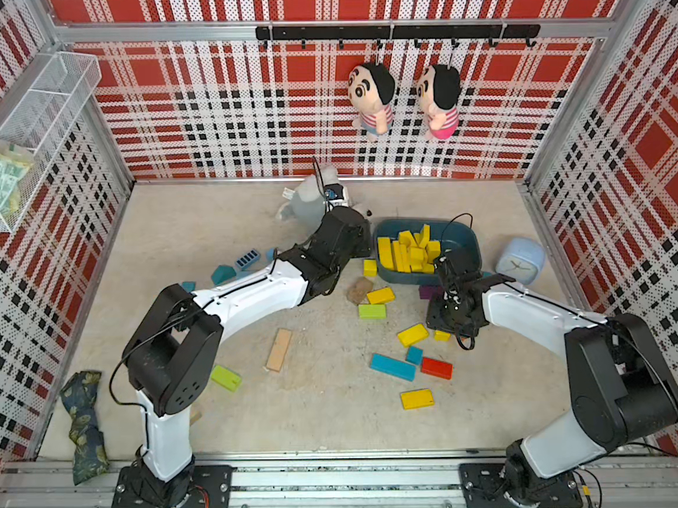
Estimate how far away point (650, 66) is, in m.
0.848
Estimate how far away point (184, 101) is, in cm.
107.9
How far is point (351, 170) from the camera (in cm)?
128.0
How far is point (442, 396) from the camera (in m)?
0.856
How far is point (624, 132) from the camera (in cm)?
91.8
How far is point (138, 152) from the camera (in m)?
1.190
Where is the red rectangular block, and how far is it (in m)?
(442, 371), 0.886 m
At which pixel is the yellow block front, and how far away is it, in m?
(419, 399), 0.846 m
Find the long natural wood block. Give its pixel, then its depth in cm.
(275, 362), 89.2 cm
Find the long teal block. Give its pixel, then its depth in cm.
(386, 365), 89.2 cm
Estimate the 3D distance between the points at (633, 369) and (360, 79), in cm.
71.7
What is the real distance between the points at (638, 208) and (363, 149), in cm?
65.6
